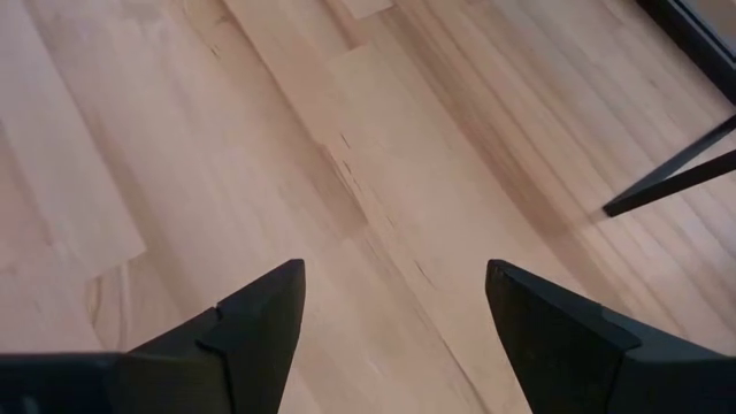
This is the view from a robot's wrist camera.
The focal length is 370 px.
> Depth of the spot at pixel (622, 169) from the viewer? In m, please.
0.325
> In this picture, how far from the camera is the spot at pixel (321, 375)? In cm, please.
23.7
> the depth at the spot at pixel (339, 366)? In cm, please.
24.1
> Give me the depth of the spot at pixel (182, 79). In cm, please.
28.8
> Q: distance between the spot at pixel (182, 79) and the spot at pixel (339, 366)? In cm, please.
24.2
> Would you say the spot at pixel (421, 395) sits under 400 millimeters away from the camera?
Yes
